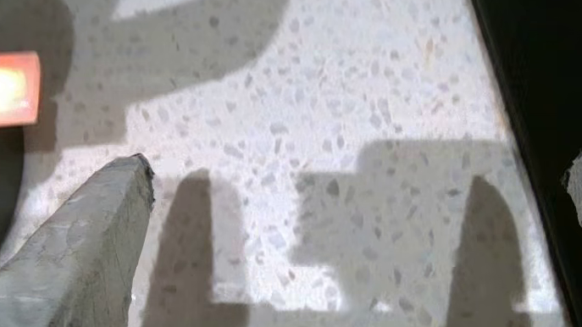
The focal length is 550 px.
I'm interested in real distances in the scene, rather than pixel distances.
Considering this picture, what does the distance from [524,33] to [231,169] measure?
0.101 meters

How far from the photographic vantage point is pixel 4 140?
15.9 cm

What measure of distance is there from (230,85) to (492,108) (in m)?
0.080

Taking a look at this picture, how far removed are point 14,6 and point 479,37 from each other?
0.498ft

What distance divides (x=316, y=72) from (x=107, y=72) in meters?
0.065

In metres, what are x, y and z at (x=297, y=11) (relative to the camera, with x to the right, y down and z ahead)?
(0.002, -0.049, 0.183)

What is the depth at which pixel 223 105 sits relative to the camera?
170mm

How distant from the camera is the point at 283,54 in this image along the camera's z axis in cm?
17.7

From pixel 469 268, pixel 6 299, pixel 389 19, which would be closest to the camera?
pixel 6 299

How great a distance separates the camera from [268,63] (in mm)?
175

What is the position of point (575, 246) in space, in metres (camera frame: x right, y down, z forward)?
(0.077, 0.022, 0.144)

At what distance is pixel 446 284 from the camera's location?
145mm

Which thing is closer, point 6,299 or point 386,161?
point 6,299

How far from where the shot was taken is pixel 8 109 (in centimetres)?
12.8

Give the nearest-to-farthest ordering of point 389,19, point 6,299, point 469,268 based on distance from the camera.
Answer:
point 6,299, point 469,268, point 389,19

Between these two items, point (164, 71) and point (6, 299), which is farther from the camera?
point (164, 71)

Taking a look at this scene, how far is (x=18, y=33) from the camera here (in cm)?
18.3

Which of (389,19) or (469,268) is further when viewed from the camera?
(389,19)

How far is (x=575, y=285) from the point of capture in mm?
139

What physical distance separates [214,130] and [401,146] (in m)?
0.055

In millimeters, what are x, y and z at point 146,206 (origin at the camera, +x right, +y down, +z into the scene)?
(-32, 10, 125)

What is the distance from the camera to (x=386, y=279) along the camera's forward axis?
0.146 meters

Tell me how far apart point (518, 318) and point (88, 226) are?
4.27 inches
